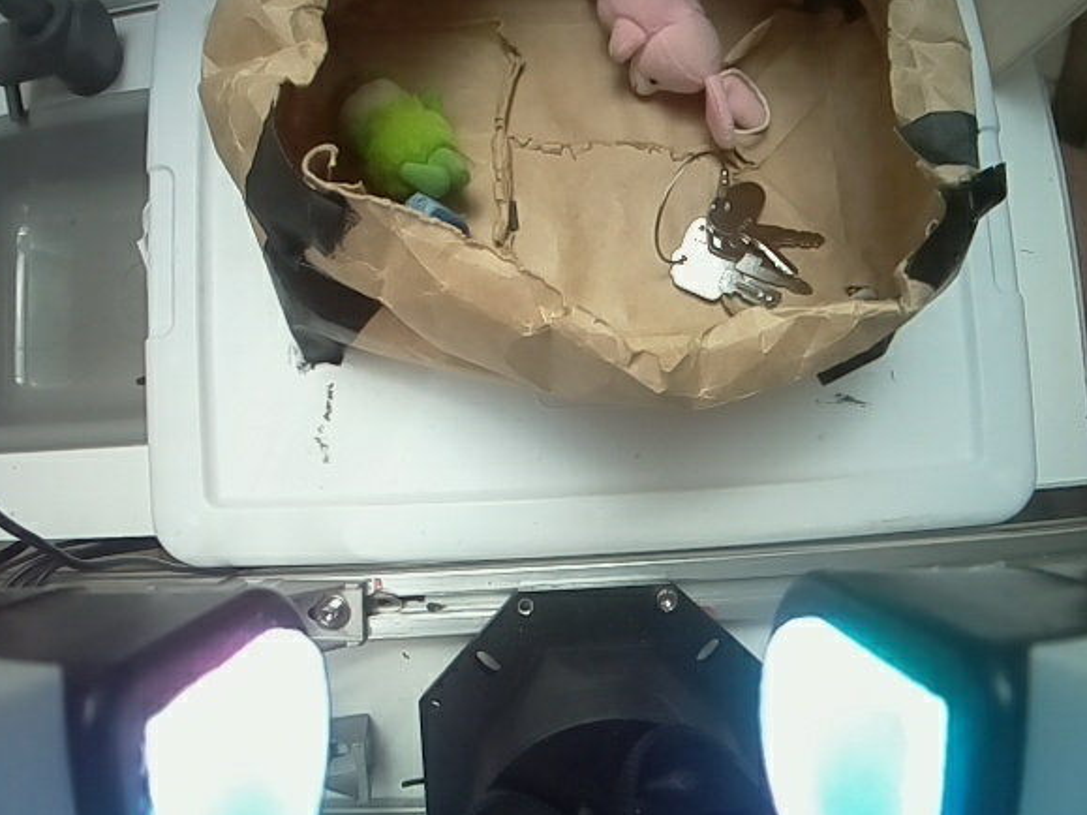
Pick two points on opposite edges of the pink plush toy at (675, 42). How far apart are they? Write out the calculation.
Actual span: about 3.8 cm
Opposite edges: (630, 72), (710, 21)
Span in the image = sqrt((710 - 630)^2 + (72 - 21)^2) = 95 px
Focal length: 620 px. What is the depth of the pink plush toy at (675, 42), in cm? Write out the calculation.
Depth = focal length * actual span / span in the image = 620 * 3.8 / 95 = 24.8 cm
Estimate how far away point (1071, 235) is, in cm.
27.6
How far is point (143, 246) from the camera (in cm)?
28.8
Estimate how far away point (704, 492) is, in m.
0.272
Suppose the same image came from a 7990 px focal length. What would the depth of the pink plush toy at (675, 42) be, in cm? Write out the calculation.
Depth = focal length * actual span / span in the image = 7990 * 3.8 / 95 = 319.6 cm
